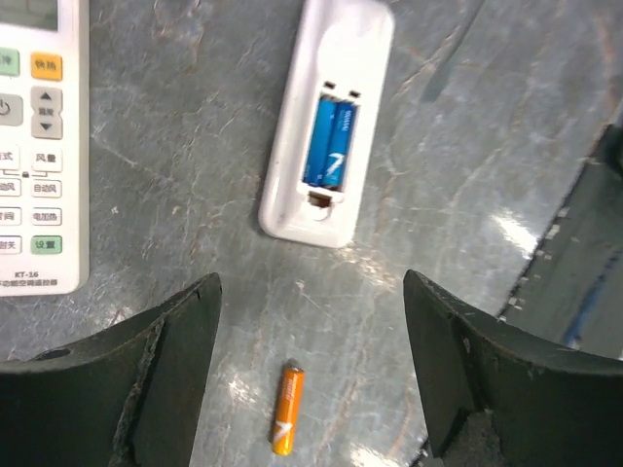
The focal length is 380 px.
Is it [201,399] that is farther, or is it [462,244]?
[462,244]

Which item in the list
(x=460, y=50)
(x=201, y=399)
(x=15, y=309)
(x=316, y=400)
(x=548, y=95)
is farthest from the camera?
(x=548, y=95)

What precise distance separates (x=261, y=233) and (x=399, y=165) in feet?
0.294

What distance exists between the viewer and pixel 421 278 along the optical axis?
0.136m

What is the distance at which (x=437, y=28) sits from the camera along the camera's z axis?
0.228 m

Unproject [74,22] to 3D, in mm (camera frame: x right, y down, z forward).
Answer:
(-97, -84, 151)

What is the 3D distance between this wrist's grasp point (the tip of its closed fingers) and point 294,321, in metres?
0.060

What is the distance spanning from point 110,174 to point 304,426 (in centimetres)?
16.1

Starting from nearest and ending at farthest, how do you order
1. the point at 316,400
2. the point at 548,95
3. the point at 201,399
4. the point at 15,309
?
the point at 201,399, the point at 15,309, the point at 316,400, the point at 548,95

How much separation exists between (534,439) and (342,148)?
0.148 m

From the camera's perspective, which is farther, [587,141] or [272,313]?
[587,141]

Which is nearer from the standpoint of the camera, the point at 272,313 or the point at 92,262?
the point at 92,262

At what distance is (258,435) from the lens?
19.7 centimetres

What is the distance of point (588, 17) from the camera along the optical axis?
0.270m

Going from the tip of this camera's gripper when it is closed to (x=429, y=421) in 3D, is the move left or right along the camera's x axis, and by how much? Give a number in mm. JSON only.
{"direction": "right", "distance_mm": 37}

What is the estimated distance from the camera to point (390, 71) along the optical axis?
0.219m

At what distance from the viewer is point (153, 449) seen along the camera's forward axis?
8.9 centimetres

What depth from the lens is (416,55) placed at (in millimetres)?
224

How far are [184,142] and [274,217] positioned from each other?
0.185 ft

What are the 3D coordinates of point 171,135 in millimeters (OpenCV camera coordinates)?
(-69, -47, 181)

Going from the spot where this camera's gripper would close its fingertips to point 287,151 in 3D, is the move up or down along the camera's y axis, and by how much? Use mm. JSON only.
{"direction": "up", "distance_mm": 59}

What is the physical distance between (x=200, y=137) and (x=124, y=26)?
0.059 m

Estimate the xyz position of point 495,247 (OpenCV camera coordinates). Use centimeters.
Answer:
(11.6, 0.9, 24.6)

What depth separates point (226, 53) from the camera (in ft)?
0.617

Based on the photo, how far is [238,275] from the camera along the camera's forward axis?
0.631 ft

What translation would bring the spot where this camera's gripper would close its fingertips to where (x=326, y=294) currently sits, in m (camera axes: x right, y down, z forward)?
(0.007, 0.013, 0.059)

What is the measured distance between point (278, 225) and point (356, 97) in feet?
0.244
